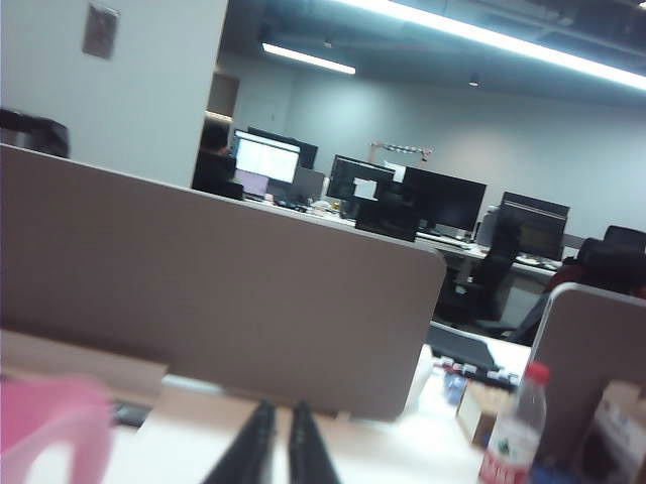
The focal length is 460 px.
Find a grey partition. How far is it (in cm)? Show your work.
Location: (203, 292)
Edge pixels: (183, 374), (225, 200)
Size in the image = √((225 − 183)² + (374 − 200)²) = 179 px
Physical size ≈ 32.3 cm
Depth = focal length × physical size ÷ size in the image = 460 × 32.3 ÷ 179 = 83.0 cm
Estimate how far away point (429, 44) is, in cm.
531.1
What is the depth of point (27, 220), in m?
0.748
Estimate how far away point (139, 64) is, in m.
2.065
